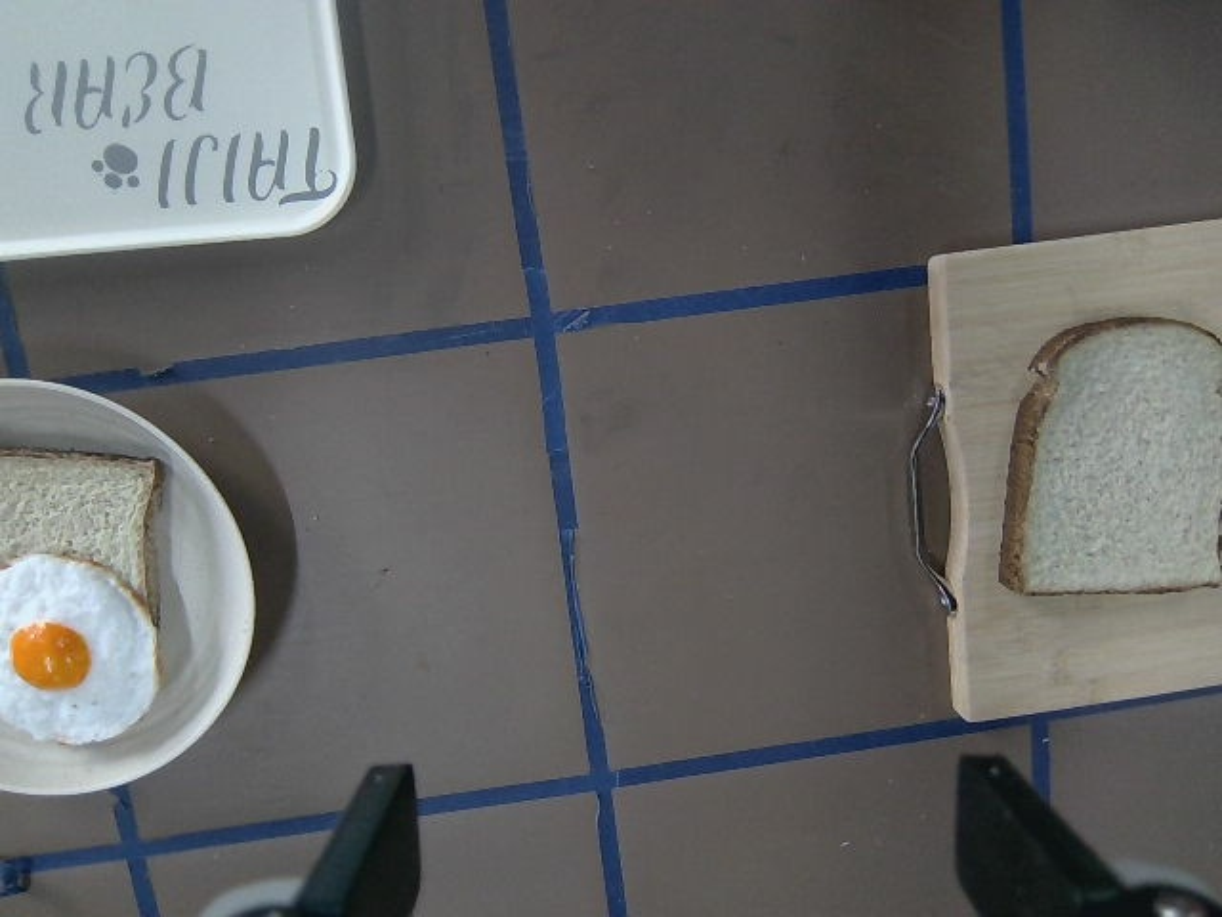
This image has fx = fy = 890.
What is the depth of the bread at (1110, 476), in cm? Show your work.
Real size ≈ 13.2 cm
Opposite edges: (1110, 321), (1110, 591)
Size in pixels = 591 − 321 = 270 px
Distance from the camera = focal length × real size ÷ size in pixels = 890 × 13.2 ÷ 270 = 43.5 cm
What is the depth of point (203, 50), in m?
0.39
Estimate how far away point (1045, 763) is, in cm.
47.9
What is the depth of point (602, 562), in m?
0.45
